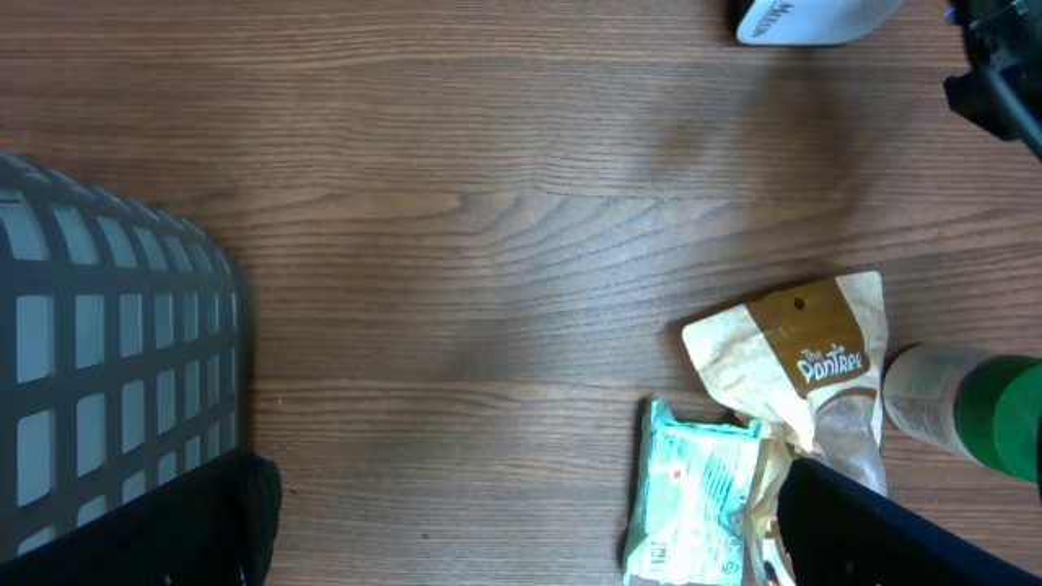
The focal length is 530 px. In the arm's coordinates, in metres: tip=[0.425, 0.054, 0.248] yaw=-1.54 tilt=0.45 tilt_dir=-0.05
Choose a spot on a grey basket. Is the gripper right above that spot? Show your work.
Grey basket: pixel (98, 341)
Where the gripper would land: (506, 343)
Gap right in the image: about -0.145 m
Gap up in the image: about 0.016 m
Image right, in the arm's axes = (cos(yaw), sin(yaw)) = (cos(-1.54), sin(-1.54)) = (0.031, -1.000)
Image up, in the arm's axes = (-sin(yaw), cos(yaw)) = (1.000, 0.031)
Move = gap right * image right + gap up * image up = -0.145 * (0.031, -1.000) + 0.016 * (1.000, 0.031) = (0.012, 0.145) m
Goal = tip + move = (0.425, 0.054) + (0.012, 0.145) = (0.437, 0.199) m
Length of the move = sqrt(0.012^2 + 0.145^2) = 0.145 m
Lined up (within 0.02 m)? 0.145 >= 0.02, so no
